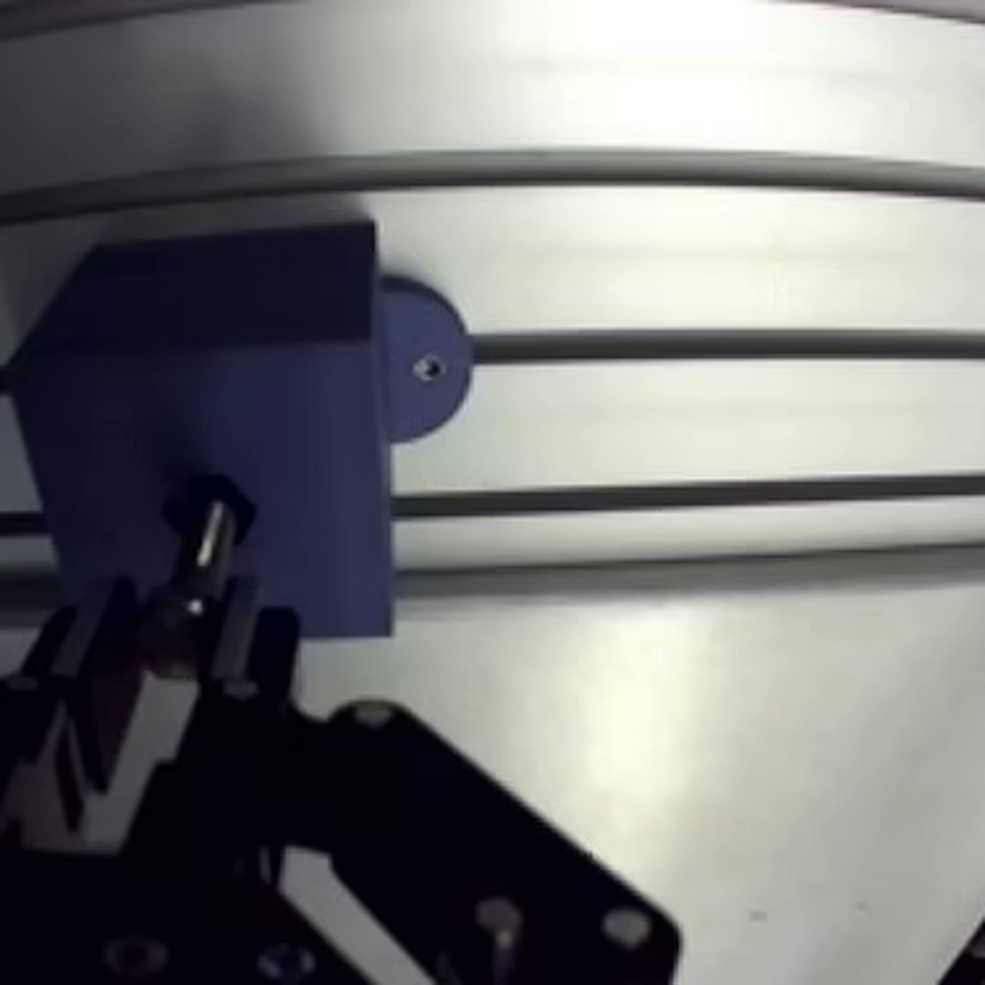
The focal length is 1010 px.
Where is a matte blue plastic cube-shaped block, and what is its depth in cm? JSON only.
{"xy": [195, 370], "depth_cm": 19.2}
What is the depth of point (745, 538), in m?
0.30
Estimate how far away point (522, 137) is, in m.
0.23
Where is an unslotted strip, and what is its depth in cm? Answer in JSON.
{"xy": [538, 77], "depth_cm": 22.0}
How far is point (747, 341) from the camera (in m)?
0.26
